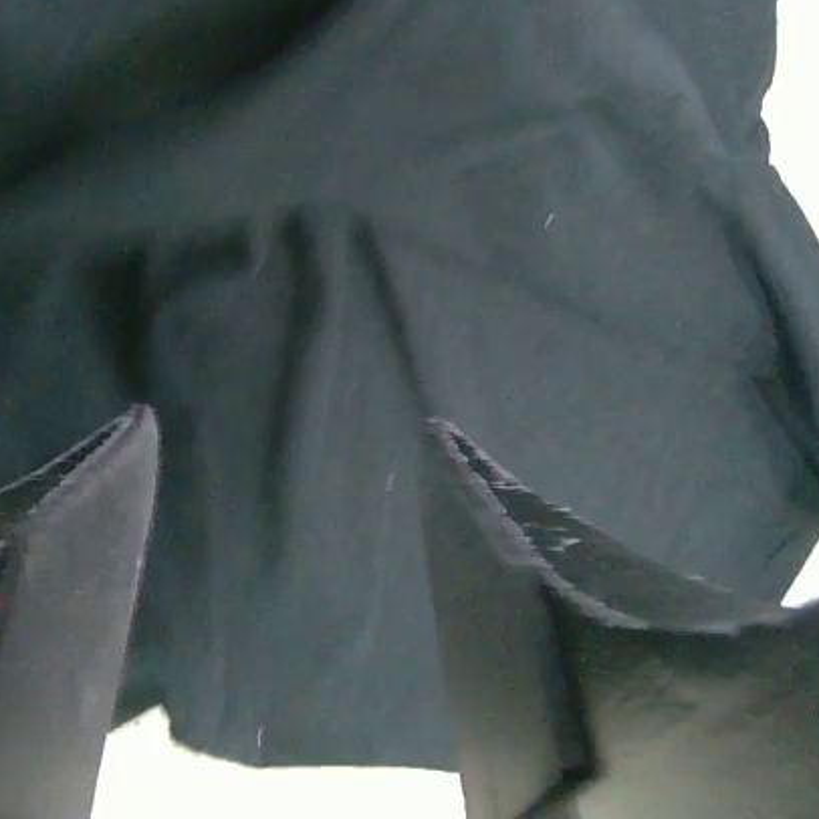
1. How much more forward travel do the fingers need to be level with the black fabric @ 301,152?
A: 11 cm B: 18 cm C: 28 cm
A
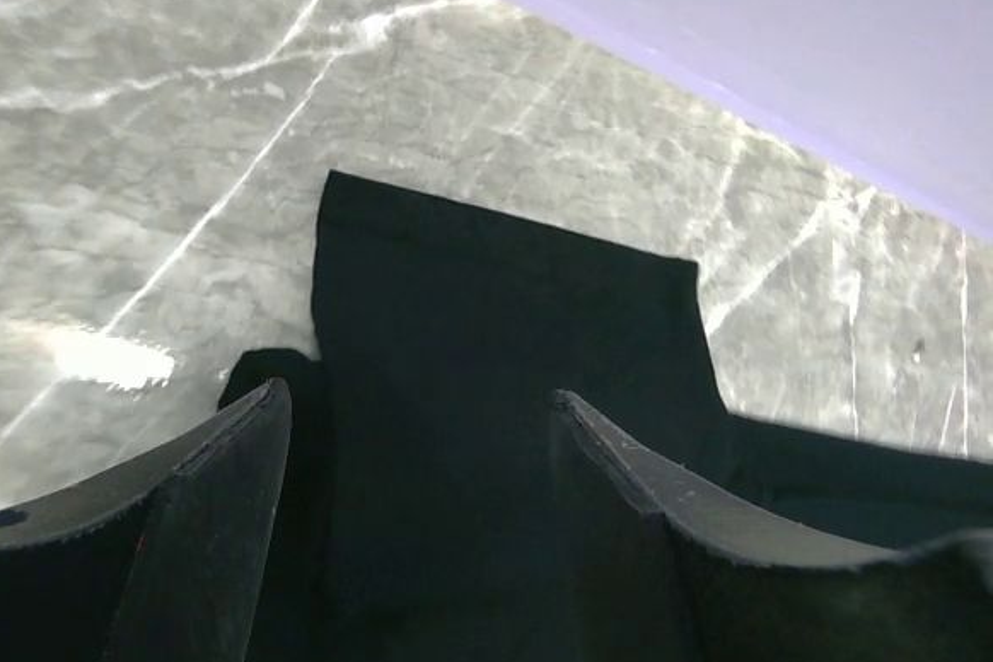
2. How much more forward travel do the fingers need to be level with the black cloth @ 456,311?
A: 22 cm B: 11 cm C: 44 cm D: 6 cm
B
